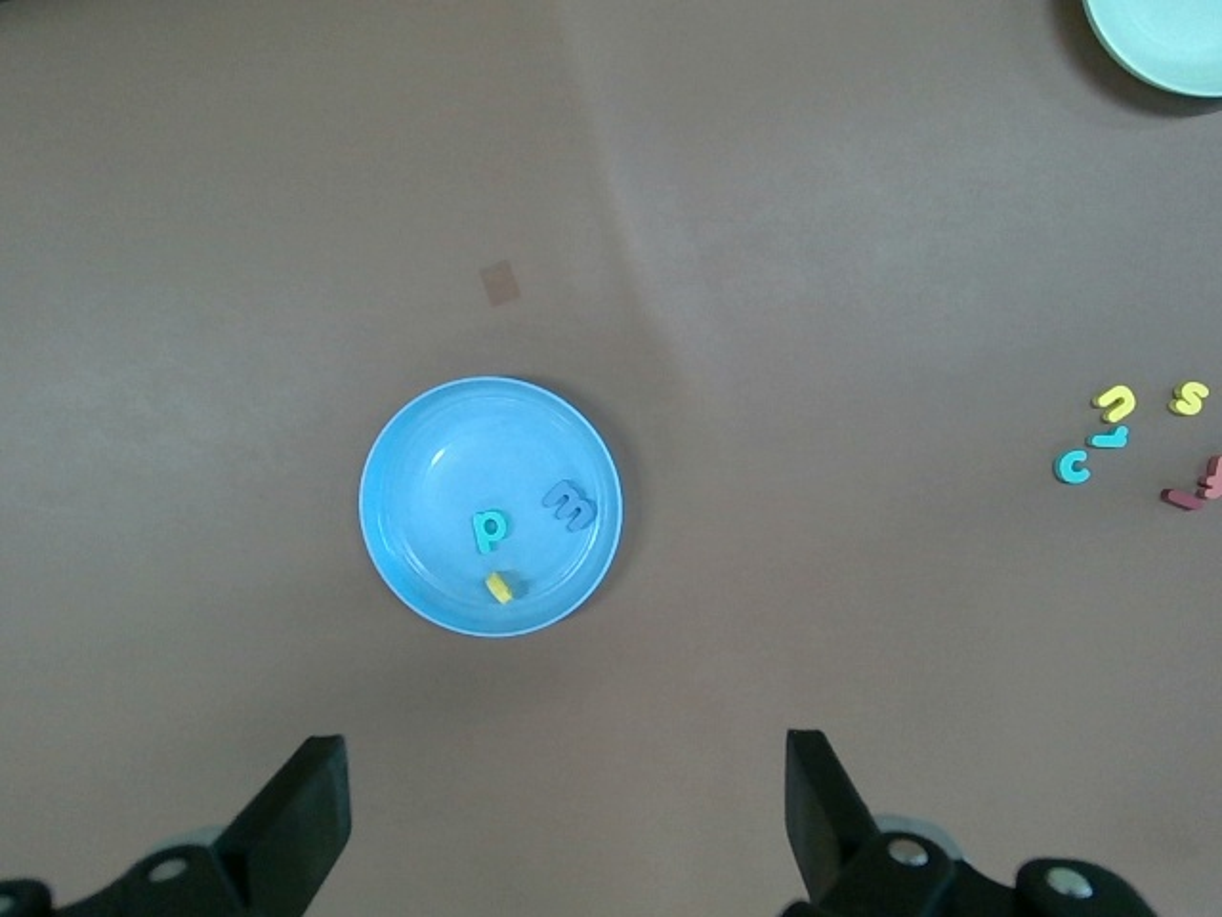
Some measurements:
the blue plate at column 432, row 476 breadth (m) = 0.198
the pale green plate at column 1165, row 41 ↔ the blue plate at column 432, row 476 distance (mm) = 616
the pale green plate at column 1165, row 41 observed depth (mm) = 521
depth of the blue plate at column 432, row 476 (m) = 0.572
